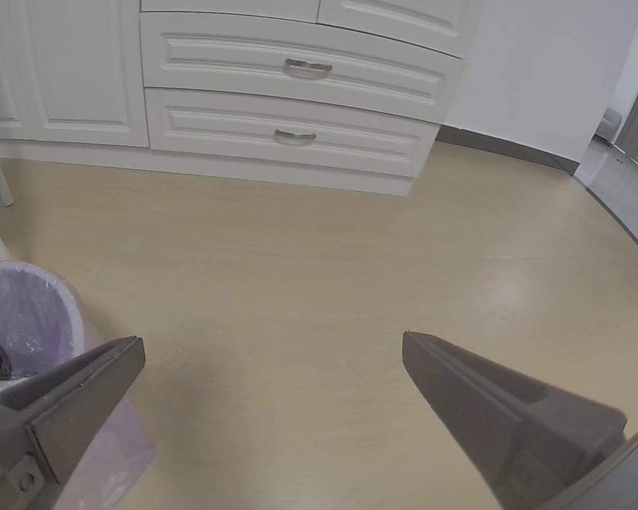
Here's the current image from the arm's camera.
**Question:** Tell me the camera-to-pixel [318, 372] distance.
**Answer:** ~48.1 cm

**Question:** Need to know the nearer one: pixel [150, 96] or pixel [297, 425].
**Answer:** pixel [297, 425]

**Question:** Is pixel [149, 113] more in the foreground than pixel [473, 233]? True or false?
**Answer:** true

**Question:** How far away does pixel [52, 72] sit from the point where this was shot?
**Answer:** ~42.5 cm

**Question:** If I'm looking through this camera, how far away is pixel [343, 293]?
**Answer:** ~60.2 cm

